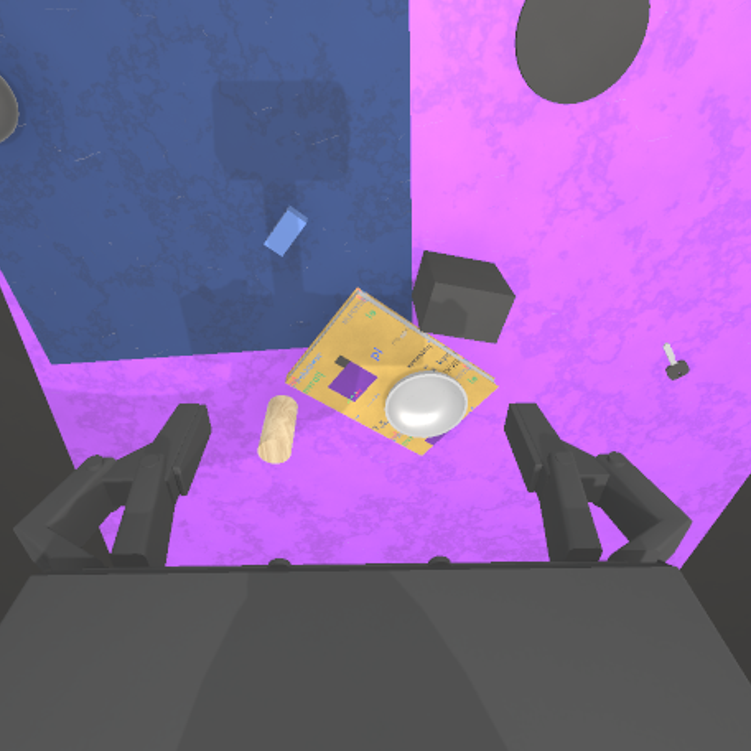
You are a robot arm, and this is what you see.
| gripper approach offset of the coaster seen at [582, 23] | 28.4 cm |
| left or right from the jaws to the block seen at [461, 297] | right |
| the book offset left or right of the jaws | right 1.8 cm |
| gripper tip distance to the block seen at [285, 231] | 28.1 cm |
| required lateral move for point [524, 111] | right |
